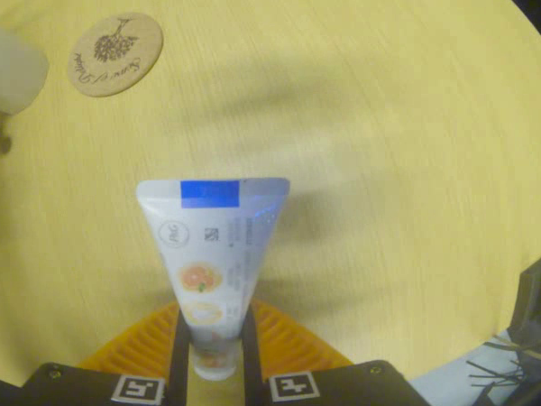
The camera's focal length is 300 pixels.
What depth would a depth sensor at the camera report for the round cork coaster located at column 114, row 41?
18.3 cm.
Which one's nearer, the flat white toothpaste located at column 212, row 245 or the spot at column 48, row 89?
The flat white toothpaste located at column 212, row 245, by the look of it.
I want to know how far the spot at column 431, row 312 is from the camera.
19.3 cm from the camera.
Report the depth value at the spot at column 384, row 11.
Estimated at 19.2 cm.
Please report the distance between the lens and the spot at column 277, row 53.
Maybe 18.9 cm.
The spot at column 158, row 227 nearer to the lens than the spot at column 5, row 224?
yes
